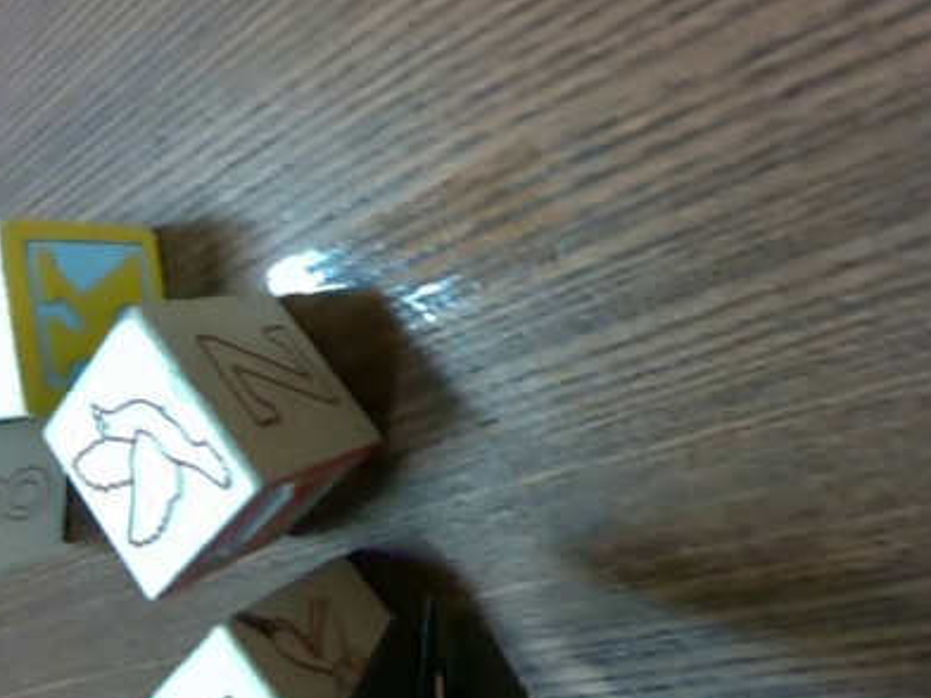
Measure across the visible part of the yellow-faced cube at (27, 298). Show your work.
Real size ≈ 2.9 cm
Edge pixels: (22, 221), (35, 417)
Size in the image = √((35 - 22)² + (417 - 221)²) = 196 px
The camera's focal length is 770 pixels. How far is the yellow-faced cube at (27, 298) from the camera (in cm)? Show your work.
Distance from the camera = focal length · real size / size in the image = 770 · 2.9 / 196 = 11.4 cm
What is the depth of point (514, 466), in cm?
11.0
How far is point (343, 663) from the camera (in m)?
0.108
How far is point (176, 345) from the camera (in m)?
0.100
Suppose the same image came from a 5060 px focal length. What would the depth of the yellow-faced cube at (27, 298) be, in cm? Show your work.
Distance from the camera = focal length · real size / size in the image = 5060 · 2.9 / 196 = 74.9 cm
